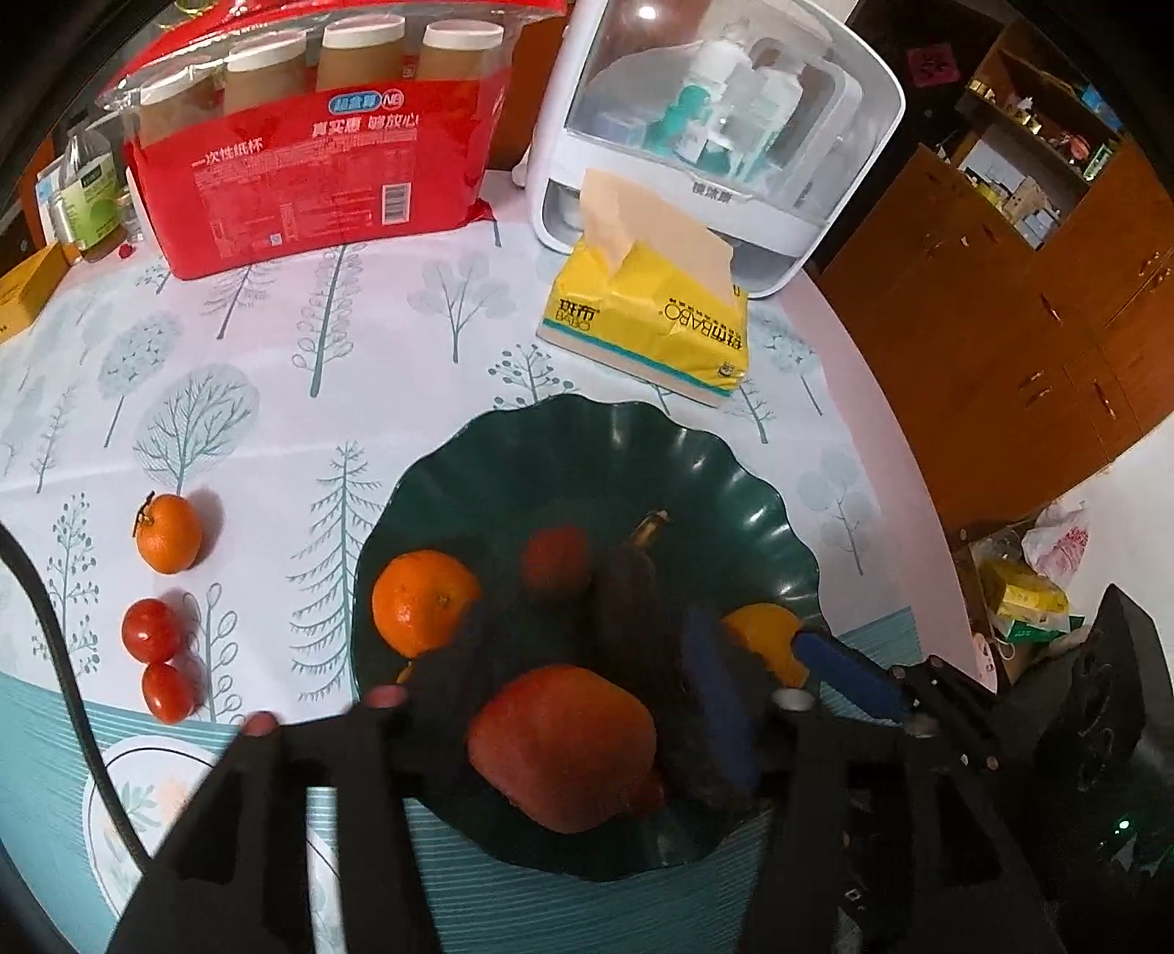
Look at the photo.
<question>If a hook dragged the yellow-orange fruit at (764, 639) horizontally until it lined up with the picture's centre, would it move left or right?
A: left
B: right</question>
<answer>A</answer>
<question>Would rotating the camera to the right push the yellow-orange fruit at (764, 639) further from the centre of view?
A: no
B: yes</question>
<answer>A</answer>
